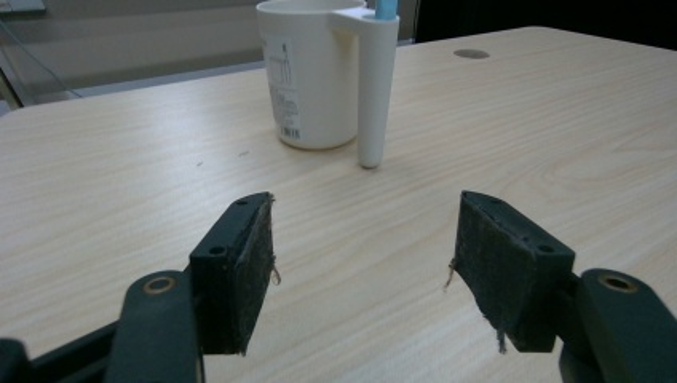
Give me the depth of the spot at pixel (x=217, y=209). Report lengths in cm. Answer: ~21.2 cm
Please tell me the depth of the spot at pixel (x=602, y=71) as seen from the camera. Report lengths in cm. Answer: ~42.4 cm
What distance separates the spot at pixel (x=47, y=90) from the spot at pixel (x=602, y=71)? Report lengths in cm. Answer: ~168.3 cm
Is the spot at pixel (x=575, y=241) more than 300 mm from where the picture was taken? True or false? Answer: false
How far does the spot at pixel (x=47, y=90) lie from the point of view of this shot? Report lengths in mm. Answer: ~1293 mm
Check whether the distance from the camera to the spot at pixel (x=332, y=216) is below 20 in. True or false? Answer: true
